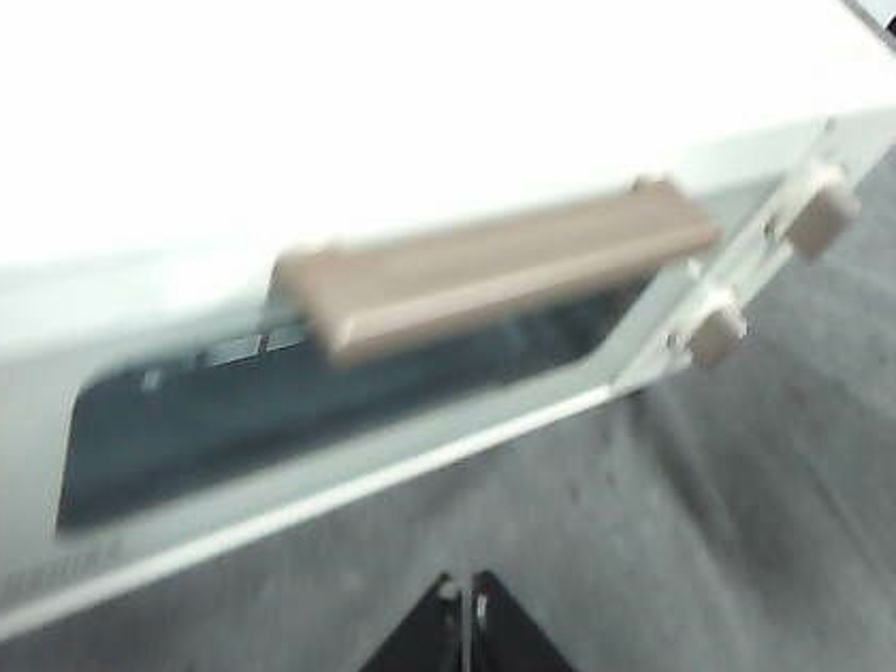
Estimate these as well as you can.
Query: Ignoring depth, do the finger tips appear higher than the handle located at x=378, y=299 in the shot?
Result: no
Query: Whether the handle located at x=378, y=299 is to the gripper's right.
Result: no
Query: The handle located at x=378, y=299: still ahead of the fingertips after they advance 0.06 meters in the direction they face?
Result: yes
